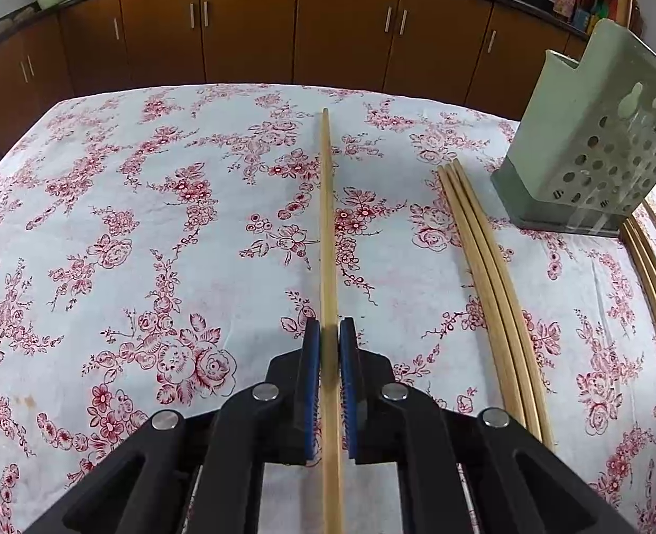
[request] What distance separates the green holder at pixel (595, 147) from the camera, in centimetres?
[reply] 12.6 centimetres
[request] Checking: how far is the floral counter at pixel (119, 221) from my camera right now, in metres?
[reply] 0.153 metres
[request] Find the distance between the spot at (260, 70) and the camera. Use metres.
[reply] 1.115 metres
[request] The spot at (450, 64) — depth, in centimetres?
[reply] 105.7 centimetres
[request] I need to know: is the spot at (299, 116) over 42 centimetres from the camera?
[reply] Nope
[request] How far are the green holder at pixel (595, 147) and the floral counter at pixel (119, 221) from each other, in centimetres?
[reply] 26.9 centimetres
